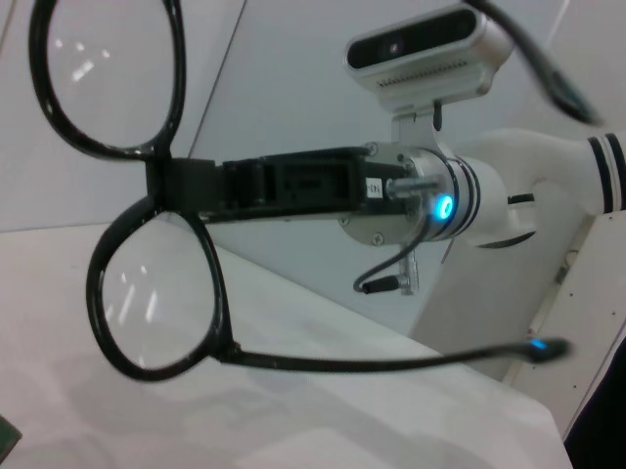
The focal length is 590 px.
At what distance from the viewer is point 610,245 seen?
173.4 cm

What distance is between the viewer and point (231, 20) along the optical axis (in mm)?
820

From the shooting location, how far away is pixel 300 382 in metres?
0.533

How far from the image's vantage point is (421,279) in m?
0.812

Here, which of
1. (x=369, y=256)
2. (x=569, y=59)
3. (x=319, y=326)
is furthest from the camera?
(x=569, y=59)

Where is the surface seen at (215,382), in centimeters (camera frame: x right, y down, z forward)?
(-7.1, 11.4, 46.8)

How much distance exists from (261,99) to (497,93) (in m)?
0.316

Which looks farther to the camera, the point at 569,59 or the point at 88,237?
the point at 569,59

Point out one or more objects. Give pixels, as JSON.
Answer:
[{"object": "glasses", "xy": [148, 225]}]

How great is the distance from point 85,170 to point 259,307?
24.6 centimetres

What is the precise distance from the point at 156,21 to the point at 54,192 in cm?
22.0

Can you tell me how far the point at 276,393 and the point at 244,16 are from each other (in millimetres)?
559

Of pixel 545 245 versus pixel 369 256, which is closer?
pixel 369 256

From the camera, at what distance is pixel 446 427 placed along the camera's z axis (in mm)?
569

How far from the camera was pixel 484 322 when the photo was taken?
5.776 feet

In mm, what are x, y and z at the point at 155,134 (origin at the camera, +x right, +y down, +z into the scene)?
(-194, -132, 765)

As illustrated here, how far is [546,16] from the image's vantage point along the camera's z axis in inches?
29.20

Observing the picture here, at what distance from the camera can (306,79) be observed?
2.693 feet
